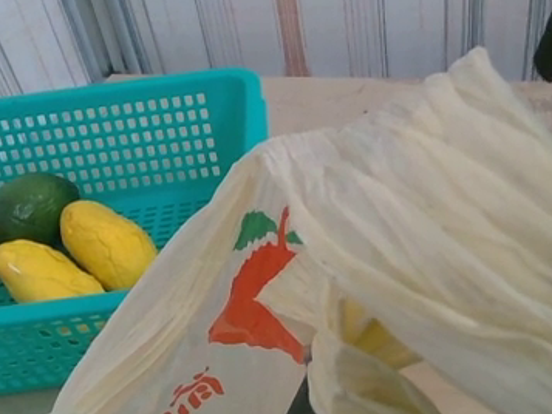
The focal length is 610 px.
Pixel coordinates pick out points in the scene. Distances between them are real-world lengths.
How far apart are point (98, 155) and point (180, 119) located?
3.19 inches

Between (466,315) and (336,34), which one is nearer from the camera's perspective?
(466,315)

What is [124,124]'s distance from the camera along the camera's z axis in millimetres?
538

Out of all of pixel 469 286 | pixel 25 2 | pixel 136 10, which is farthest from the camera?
pixel 136 10

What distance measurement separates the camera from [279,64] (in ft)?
2.570

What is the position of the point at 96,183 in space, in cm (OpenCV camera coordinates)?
(-16.1, -2.3, 56.4)

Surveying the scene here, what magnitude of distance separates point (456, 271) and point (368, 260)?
1.2 centimetres

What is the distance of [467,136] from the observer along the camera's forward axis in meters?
0.093

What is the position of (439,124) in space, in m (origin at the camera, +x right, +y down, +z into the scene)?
(0.027, -0.014, 0.096)

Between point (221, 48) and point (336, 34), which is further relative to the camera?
point (221, 48)

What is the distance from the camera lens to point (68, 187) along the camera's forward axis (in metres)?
0.527

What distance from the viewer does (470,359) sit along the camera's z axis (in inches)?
3.07

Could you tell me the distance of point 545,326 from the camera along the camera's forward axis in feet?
0.249

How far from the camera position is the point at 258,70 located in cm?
79.9

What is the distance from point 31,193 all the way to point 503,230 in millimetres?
478

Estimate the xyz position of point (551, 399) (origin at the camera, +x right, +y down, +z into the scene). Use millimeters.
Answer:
(35, 25, 75)

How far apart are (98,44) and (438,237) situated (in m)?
0.813

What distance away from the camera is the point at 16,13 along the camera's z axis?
69.4cm

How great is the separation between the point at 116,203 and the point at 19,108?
0.114m

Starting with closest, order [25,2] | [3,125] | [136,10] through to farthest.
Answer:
[3,125]
[25,2]
[136,10]

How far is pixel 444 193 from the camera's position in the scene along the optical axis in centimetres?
8.5

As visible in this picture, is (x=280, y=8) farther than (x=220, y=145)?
Yes

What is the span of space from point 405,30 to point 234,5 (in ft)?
0.712
